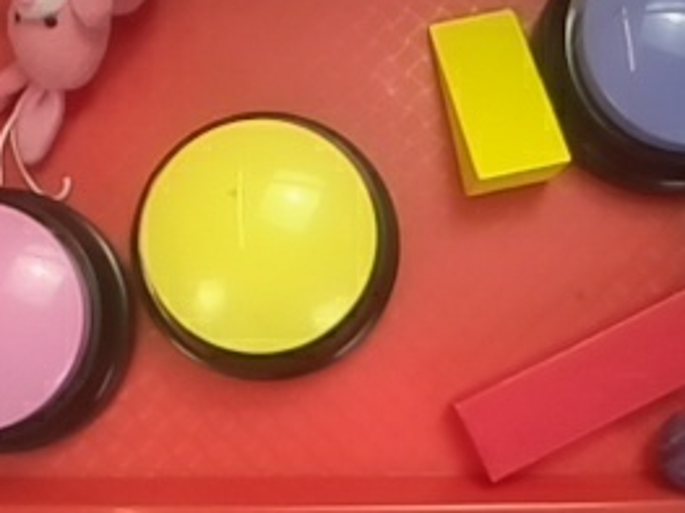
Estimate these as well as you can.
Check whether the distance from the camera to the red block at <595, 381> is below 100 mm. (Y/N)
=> N.
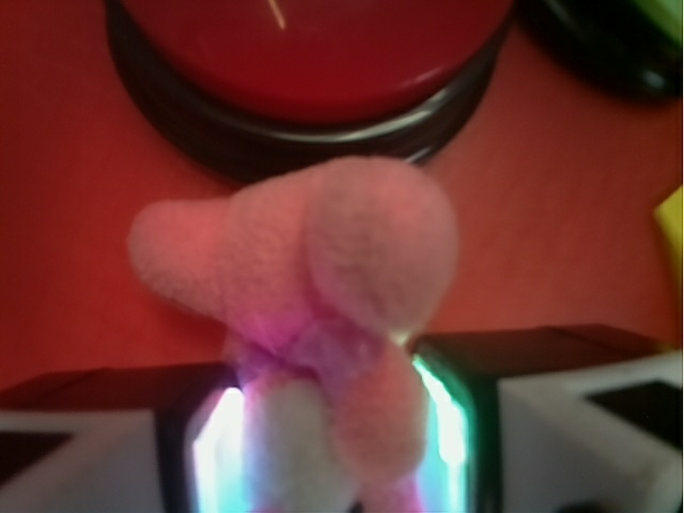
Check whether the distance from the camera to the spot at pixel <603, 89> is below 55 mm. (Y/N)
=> N.
